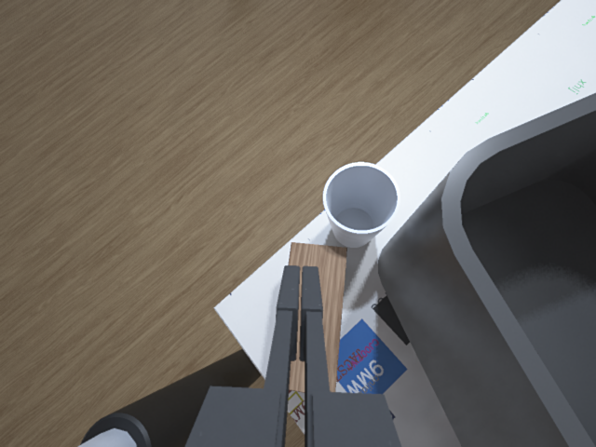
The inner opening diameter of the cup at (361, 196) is 64 mm.
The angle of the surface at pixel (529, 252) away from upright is 90 deg.
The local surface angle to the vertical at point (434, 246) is 0 deg.
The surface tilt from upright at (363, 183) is 4 deg.
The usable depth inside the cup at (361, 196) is 100 mm.
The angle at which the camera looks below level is 72 deg.
